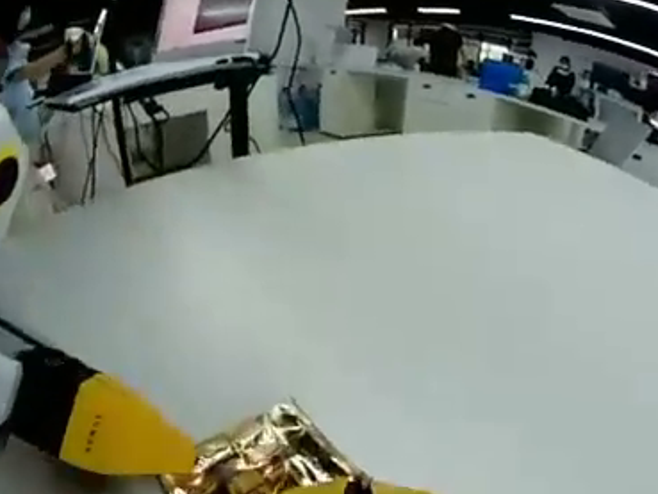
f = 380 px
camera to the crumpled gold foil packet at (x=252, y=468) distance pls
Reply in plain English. Roughly 12.1 cm.
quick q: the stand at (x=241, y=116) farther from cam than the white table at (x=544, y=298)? yep
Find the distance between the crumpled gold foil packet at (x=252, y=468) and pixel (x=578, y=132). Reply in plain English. It's about 256.7 cm.
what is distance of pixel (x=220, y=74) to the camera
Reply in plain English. Pixel (x=220, y=74) sits about 46.8 cm away.
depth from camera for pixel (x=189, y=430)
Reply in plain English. About 13.5 cm.
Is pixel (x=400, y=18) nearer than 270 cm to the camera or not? nope
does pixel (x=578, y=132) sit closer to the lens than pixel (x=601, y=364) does nope
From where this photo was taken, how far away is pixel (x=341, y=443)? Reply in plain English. 13.2 cm from the camera.
